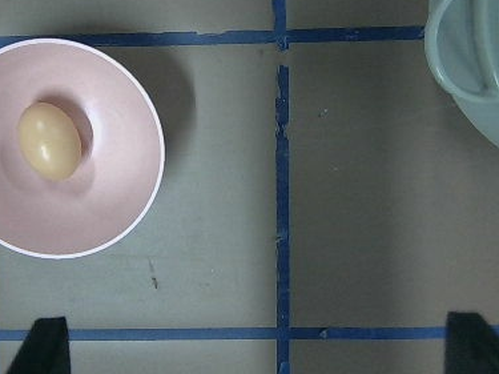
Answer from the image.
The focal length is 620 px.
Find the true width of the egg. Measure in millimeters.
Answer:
Somewhere near 56 millimetres.
